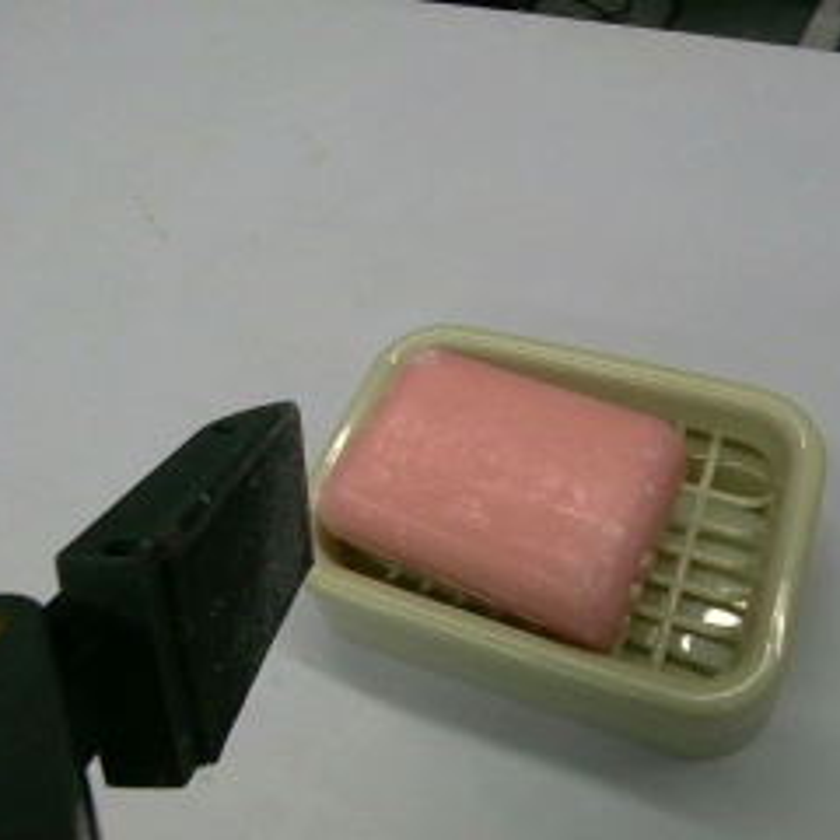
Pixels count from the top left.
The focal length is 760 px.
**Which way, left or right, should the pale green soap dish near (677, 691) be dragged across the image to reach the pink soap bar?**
left

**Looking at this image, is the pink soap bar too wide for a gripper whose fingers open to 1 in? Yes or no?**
yes

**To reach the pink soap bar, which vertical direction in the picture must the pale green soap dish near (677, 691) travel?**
up

